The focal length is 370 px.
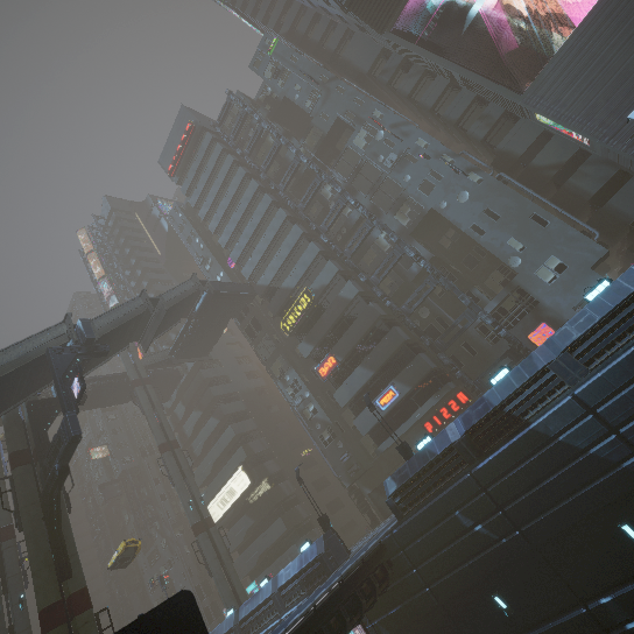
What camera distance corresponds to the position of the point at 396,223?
34.3 metres

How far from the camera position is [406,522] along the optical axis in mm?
20759

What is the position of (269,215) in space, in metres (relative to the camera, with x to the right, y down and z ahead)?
(-5.30, -11.42, 40.56)

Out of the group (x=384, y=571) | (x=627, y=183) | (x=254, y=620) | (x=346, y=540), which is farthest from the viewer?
(x=346, y=540)

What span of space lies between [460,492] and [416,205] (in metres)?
23.5

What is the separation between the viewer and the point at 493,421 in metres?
18.4

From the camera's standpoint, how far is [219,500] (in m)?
47.6

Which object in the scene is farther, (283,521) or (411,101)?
(283,521)

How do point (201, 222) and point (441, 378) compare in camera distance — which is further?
point (201, 222)

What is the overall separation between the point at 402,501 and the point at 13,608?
27.9 m

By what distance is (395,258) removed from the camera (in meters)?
32.4

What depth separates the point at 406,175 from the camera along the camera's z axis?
3357cm

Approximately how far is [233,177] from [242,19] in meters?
34.3

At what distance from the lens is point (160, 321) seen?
1275 inches

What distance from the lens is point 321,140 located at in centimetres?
3947

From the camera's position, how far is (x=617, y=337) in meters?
15.7

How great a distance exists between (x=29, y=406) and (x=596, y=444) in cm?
3192

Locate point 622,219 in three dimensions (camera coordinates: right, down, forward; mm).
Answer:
(20808, -6734, 25923)

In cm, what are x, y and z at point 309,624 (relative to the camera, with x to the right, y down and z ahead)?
(-36, 1257, 1613)

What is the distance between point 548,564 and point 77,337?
2856 cm

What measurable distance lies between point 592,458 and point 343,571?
12.3 meters

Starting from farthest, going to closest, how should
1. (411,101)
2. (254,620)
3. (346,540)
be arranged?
(346,540) > (411,101) > (254,620)

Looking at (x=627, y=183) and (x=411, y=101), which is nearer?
(x=627, y=183)
